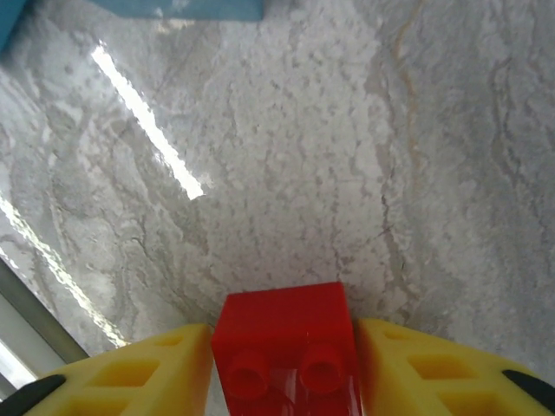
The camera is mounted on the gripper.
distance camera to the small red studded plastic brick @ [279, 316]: 80 millimetres.
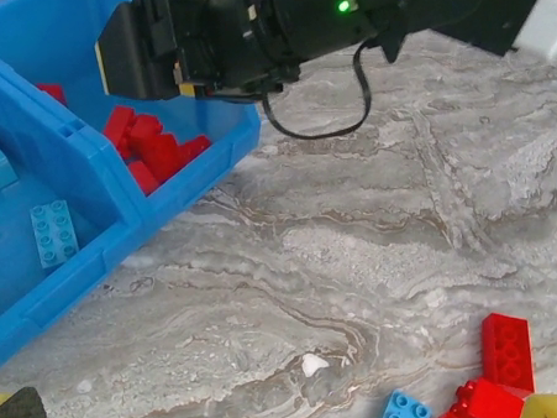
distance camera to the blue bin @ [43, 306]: 344 millimetres.
